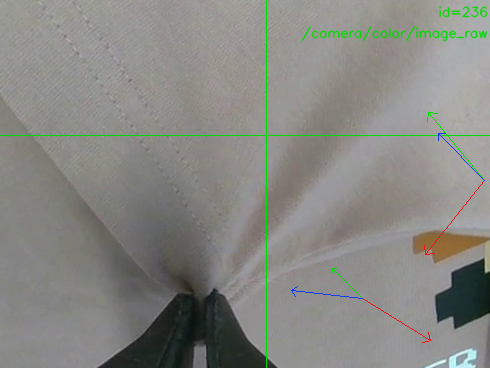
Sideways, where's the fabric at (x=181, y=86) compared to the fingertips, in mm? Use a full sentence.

The side-to-side move that centers the gripper on the fabric at (x=181, y=86) is 4 mm to the left.

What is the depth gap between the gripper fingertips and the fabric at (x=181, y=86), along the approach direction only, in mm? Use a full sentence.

The remaining forward travel before the fingers are even with the fabric at (x=181, y=86) is 29 mm.

